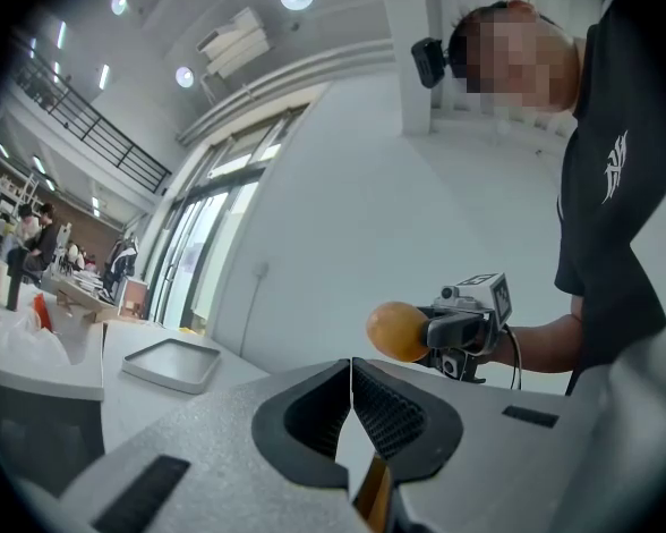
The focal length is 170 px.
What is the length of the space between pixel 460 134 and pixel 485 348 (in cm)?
168.2

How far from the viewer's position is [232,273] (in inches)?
44.26

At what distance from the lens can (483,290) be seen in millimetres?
174

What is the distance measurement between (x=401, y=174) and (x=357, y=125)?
0.855 metres

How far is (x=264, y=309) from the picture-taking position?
3.095 ft

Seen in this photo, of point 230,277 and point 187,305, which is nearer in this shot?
point 230,277

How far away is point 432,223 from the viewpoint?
818 millimetres

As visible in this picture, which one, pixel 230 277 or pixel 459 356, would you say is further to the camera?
pixel 230 277

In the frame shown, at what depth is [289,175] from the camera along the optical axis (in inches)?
52.41

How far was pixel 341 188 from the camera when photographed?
1091 mm

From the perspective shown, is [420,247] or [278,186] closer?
[420,247]

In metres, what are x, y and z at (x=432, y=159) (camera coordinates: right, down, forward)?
(0.673, -0.751, 0.970)

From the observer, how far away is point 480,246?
697mm

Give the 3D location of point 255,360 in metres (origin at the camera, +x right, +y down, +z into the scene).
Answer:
(-0.442, 0.521, 0.845)

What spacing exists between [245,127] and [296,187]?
13.620 feet

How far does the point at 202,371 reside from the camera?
1.517 ft

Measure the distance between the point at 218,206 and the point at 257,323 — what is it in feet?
7.048
